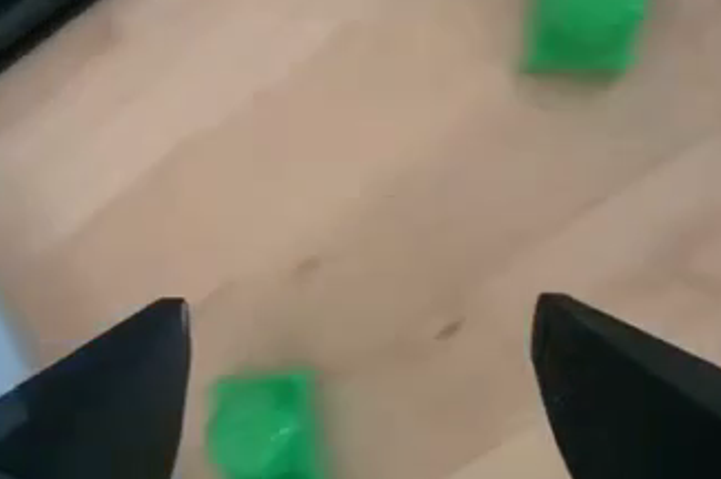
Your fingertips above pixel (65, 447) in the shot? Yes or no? yes
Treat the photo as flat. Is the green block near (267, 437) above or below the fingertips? below
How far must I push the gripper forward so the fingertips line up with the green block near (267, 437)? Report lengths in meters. 0.077 meters
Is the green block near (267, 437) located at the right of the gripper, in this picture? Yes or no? no
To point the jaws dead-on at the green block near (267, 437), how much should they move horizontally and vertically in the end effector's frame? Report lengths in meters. left by 0.018 meters, down by 0.077 meters
